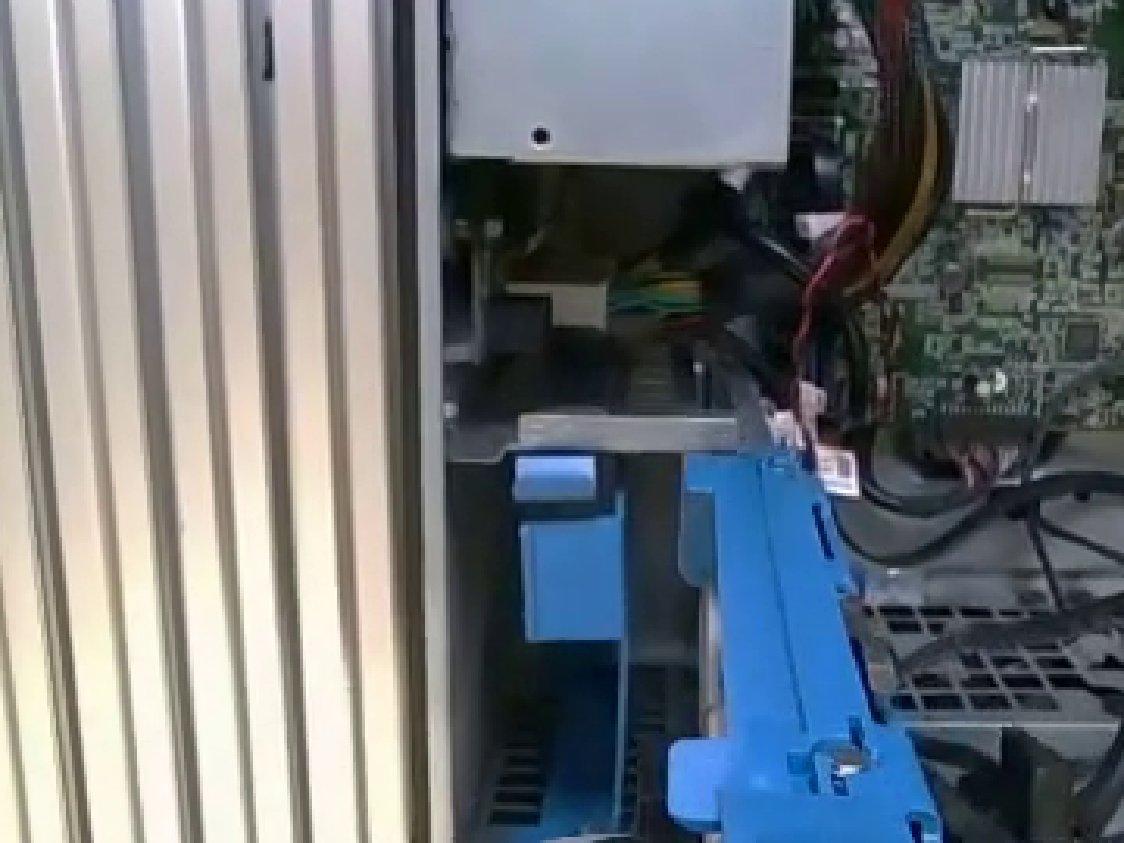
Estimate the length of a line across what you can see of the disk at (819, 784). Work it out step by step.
Real span ≈ 2.6 cm
Endpoints: (676, 817), (920, 762)
Span in the image = sqrt((920 - 676)^2 + (817 - 762)^2) = 250 px
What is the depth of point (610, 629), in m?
0.26
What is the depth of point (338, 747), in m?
0.43
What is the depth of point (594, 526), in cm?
25.8
